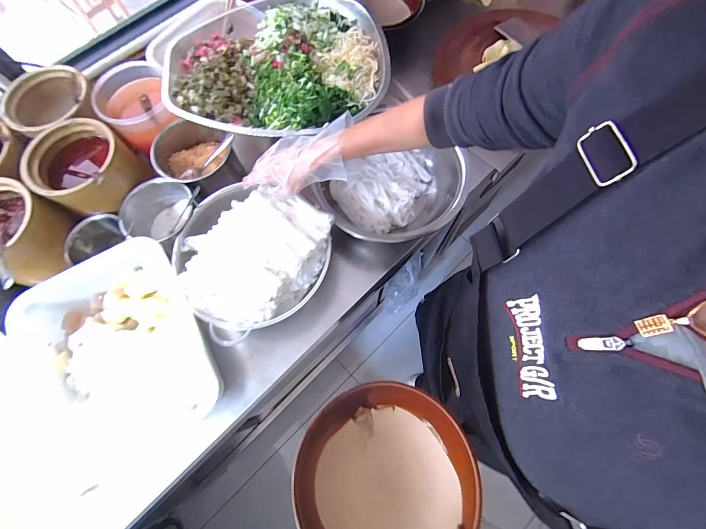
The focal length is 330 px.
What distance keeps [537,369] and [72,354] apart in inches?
27.08

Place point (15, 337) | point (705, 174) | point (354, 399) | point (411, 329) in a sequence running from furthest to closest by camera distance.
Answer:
point (411, 329)
point (15, 337)
point (354, 399)
point (705, 174)

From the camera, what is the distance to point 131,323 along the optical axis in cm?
58.7

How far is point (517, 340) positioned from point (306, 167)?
1.249ft

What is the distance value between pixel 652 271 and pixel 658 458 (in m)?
0.09

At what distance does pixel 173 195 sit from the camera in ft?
2.22

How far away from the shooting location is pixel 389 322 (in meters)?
1.39

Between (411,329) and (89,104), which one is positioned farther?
(411,329)

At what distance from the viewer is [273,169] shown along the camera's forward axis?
20.76 inches

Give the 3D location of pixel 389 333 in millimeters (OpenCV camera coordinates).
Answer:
(157, 295, 1393)

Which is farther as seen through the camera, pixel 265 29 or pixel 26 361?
pixel 265 29

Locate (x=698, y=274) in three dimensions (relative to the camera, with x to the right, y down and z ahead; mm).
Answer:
(139, 4, 131)

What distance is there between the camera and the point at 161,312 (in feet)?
1.95

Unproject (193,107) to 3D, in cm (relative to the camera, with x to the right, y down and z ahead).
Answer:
(-30.6, -30.2, 62.6)

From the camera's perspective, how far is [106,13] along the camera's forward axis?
197.7 cm

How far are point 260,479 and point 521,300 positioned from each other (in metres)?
1.56

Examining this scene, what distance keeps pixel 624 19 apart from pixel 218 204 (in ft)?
1.99

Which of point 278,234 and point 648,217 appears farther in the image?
point 278,234

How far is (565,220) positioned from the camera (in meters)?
0.19

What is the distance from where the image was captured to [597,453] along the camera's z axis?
0.18 m

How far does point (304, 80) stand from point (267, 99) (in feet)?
0.27

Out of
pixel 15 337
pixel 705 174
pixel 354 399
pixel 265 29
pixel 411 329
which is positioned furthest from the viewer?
pixel 411 329

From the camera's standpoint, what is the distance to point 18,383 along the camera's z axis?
555 millimetres
